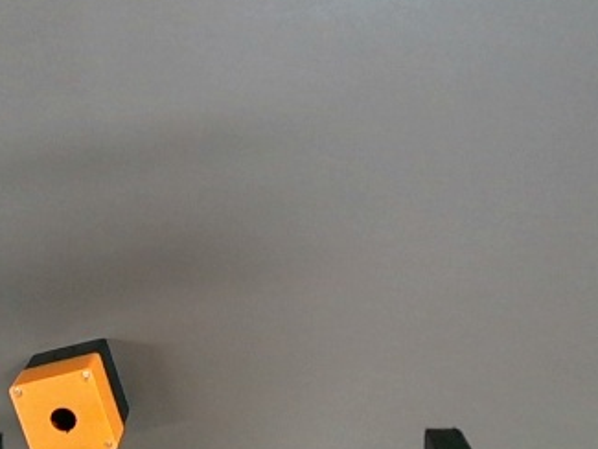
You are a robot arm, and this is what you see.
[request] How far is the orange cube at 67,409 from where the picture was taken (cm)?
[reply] It's about 60.3 centimeters away.
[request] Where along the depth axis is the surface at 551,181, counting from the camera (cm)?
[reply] 62.2 centimeters, roughly.
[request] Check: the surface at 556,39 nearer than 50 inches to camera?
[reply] yes
